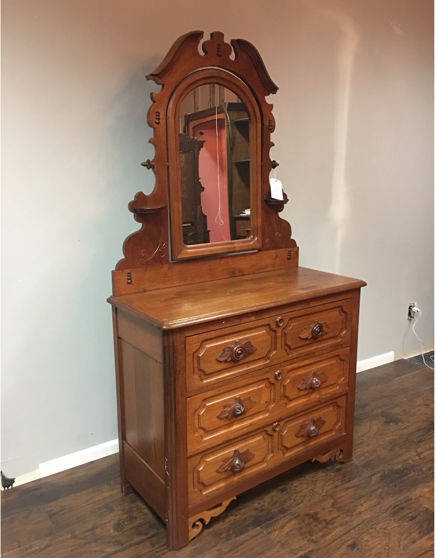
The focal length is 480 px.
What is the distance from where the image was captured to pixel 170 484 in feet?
5.04

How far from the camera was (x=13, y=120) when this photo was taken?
5.54 ft

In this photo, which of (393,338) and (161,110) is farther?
(393,338)

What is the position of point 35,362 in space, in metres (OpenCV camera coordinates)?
(-0.71, 0.32, 1.87)

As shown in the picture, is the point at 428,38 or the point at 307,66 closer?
the point at 307,66

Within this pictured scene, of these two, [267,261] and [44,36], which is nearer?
[44,36]

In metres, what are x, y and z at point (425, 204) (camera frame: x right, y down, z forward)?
(1.36, -0.49, 3.16)

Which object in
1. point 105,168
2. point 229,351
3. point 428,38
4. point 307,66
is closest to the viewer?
point 229,351

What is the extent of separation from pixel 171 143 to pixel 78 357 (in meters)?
0.93

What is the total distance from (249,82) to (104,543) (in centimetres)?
175

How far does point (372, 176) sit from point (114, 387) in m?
1.86

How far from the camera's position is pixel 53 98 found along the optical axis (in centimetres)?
175

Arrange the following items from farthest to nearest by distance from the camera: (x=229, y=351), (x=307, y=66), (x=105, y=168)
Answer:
(x=307, y=66) > (x=105, y=168) > (x=229, y=351)

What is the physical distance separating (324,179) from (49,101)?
57.2 inches

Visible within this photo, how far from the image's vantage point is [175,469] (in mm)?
1523

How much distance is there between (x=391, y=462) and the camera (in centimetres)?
204

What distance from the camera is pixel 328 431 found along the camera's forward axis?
1.99 m

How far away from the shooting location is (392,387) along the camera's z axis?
2.75 m

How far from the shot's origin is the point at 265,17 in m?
2.19

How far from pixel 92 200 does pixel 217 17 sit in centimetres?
96

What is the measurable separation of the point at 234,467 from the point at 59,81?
1.51 metres

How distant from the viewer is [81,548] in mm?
1582

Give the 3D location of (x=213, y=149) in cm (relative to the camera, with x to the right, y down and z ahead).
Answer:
(-2, -49, 183)
